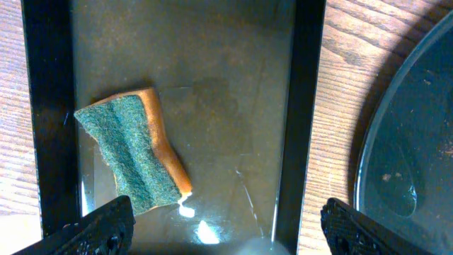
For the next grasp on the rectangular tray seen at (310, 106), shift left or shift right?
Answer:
Right.
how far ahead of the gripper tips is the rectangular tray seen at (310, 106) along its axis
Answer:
Approx. 3.3 in.
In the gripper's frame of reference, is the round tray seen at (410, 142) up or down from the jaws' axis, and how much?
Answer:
1.3 in down.
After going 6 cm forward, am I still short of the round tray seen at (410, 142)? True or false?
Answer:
True.
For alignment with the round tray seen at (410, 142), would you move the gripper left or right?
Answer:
Right.
